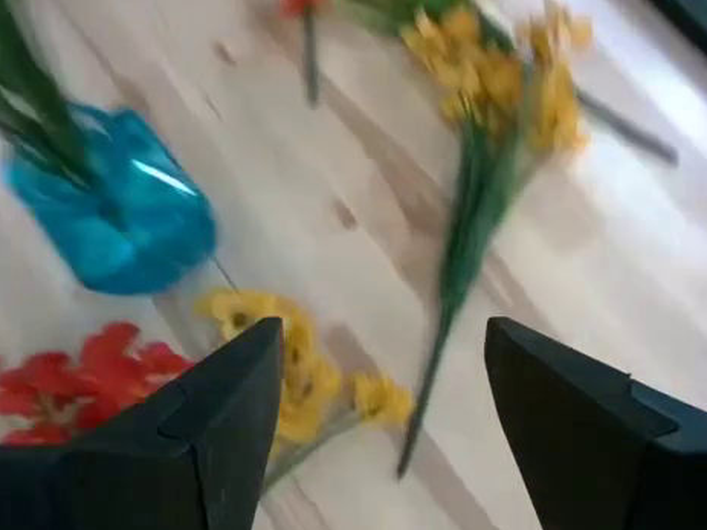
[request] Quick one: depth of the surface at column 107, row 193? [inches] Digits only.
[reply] 8.1
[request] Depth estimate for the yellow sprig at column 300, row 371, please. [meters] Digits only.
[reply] 0.269
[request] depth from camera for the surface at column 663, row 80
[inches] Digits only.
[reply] 13.6
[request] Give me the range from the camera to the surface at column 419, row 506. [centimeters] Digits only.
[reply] 27.9
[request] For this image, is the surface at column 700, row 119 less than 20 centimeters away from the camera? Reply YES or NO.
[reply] NO
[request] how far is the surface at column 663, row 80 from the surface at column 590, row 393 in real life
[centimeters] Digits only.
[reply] 36.2
